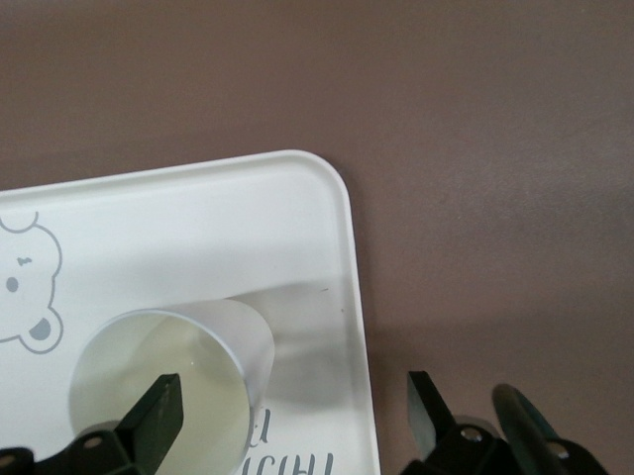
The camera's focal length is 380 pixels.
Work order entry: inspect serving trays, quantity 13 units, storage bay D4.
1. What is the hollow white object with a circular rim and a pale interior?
A cup
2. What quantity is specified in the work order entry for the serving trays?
13 units
3. Please tell me the depth of the spot at pixel (20, 80) as seen from the camera. Reply in plain English.
It's about 243 mm away.
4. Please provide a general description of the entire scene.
A white tray printed with a grey cartoon animal and some lettering rests on a plain brown surface. A white cup is on the tray, and the black fingers of a gripper are visible at the bottom of the view.
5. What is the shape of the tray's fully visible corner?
The visible corner of the tray is rounded.
